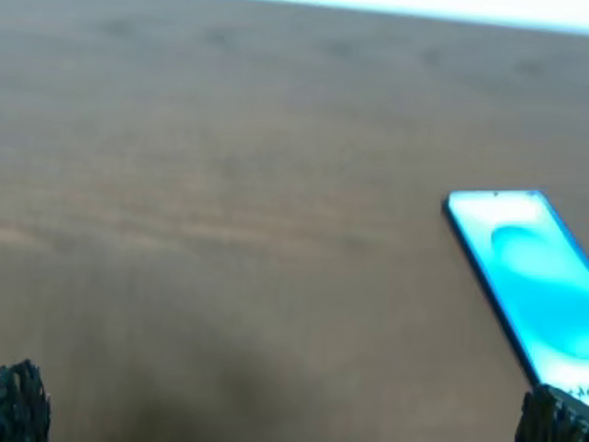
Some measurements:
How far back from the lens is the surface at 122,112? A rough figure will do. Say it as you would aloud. Three hundred eighty-six millimetres
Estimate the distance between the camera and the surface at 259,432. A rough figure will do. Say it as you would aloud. Two hundred thirty-eight millimetres
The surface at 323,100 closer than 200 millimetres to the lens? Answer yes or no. No
